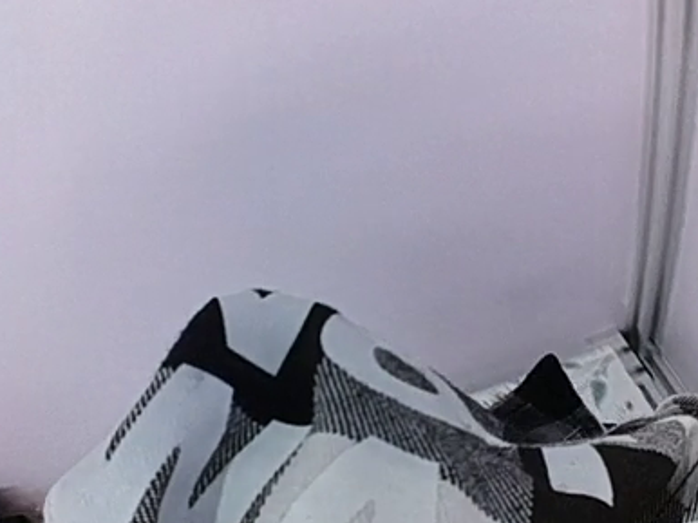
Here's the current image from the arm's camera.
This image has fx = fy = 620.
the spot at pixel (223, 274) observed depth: 17.8 inches.
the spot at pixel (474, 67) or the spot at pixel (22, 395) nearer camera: The spot at pixel (474, 67).
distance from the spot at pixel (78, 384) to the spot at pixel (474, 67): 15.7 inches.
